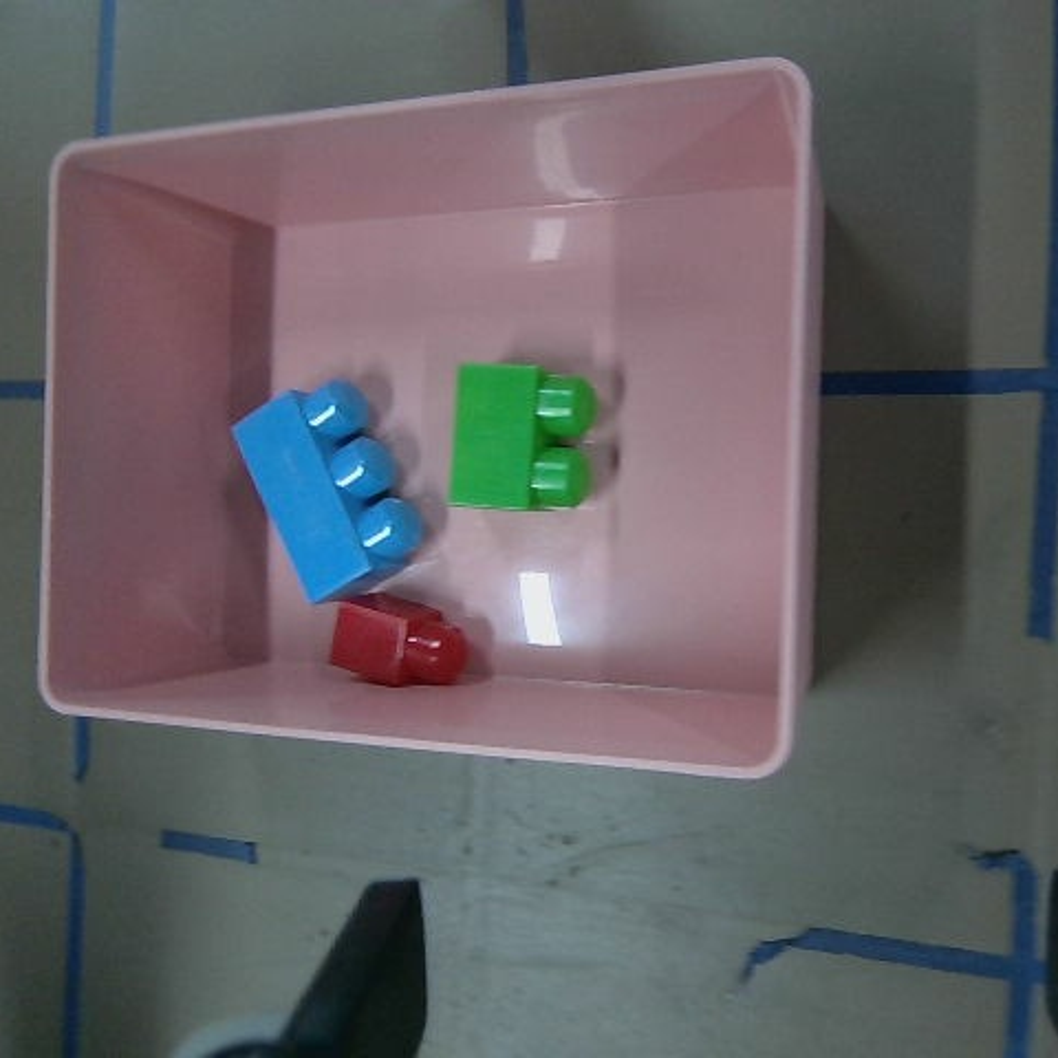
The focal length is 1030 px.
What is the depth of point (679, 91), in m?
0.363
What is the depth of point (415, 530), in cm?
47.8
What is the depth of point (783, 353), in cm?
44.2
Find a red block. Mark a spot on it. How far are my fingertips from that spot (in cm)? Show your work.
Where the fingertips would meet: at (730, 898), depth ≈ 16.0 cm
Red block: at (393, 640), depth ≈ 46.4 cm
Ahead = object depth - fingertip depth = 46.4 - 16.0 = 30.4 cm
Right of the fingertips ≈ -13.0 cm
Down from the fingertips ≈ -0.7 cm
Straight-line distance = √(ahead² + right² + down²) = √(30.4² + (-13.0)² + (-0.7)²) = 33.1 cm
